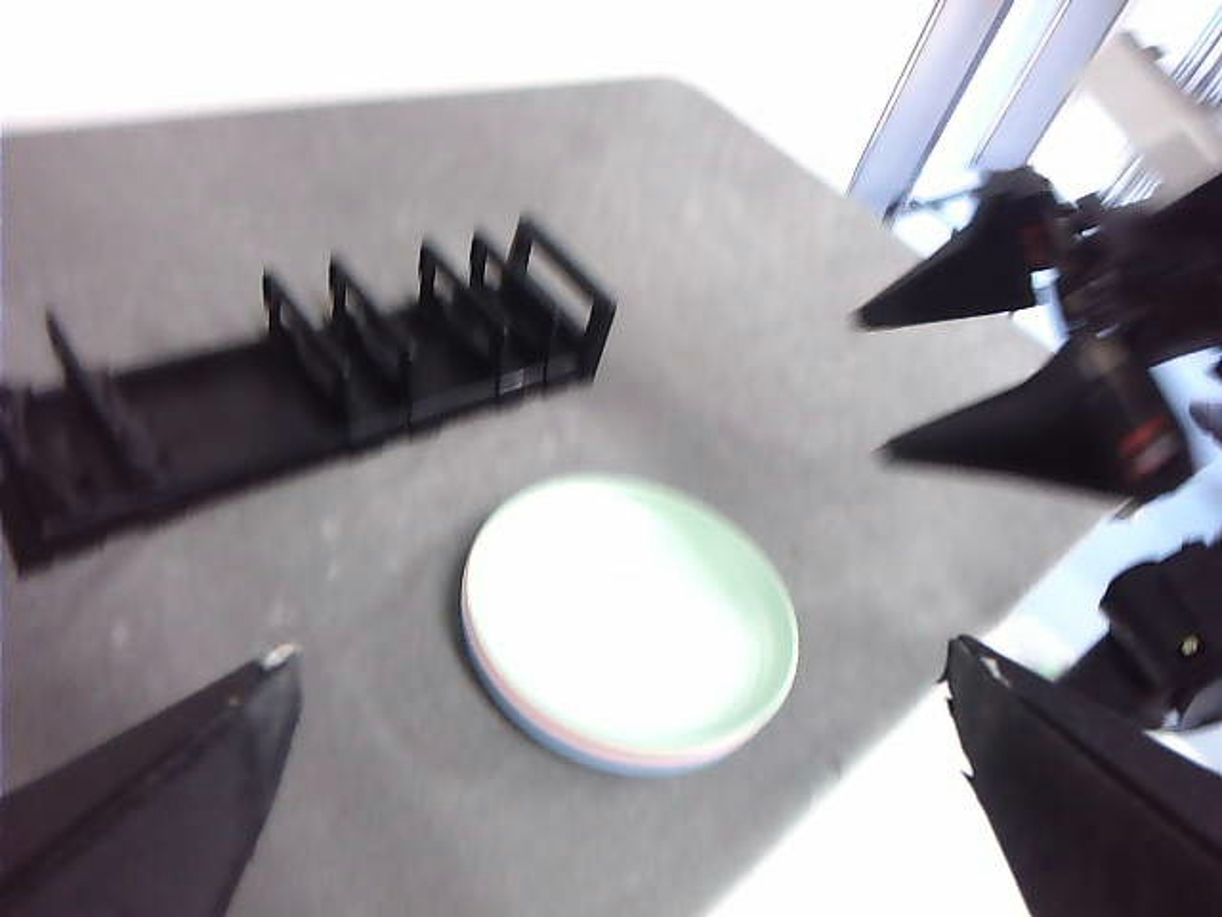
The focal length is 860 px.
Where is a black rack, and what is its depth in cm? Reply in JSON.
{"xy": [111, 449], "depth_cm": 51.2}
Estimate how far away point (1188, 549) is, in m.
0.52
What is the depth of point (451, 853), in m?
0.43
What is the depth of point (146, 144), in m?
0.76
